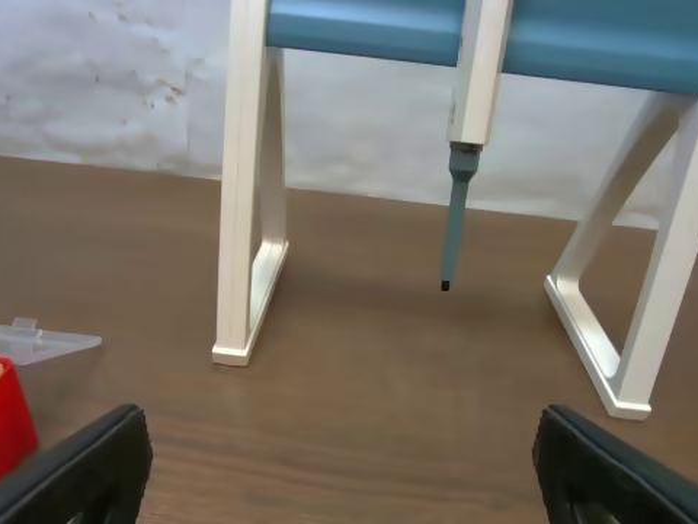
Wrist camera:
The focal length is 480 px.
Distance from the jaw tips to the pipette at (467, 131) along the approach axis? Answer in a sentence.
Ignoring sideways offset, the pipette at (467, 131) is ahead of the fingertips along the gripper's axis by 19.2 centimetres.
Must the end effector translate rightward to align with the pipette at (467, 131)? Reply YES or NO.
YES.
